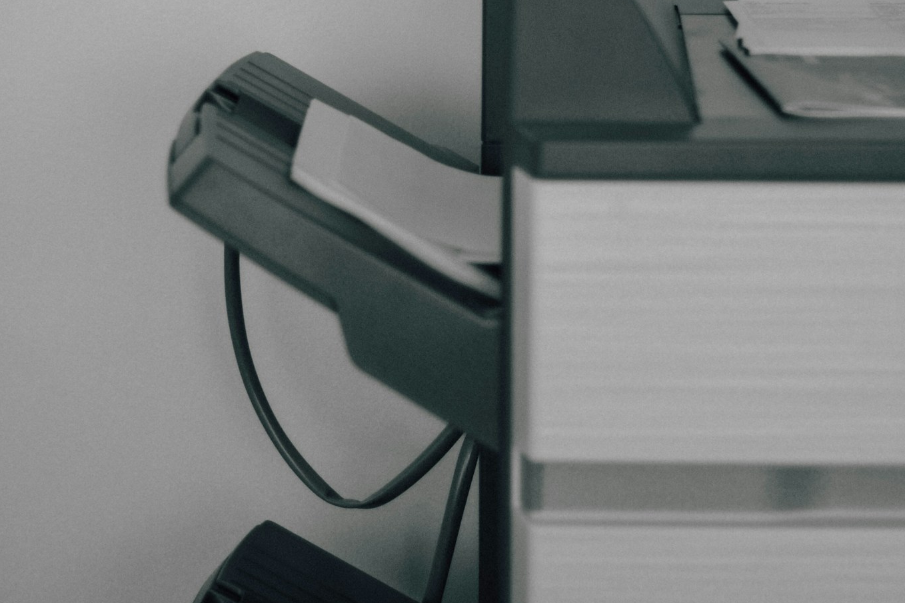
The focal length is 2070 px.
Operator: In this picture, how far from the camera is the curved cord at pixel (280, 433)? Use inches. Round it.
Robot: 74 inches.
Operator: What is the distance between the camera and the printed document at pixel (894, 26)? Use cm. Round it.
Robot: 170 centimeters.
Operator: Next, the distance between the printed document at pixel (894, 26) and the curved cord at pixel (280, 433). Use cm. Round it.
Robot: 66 centimeters.
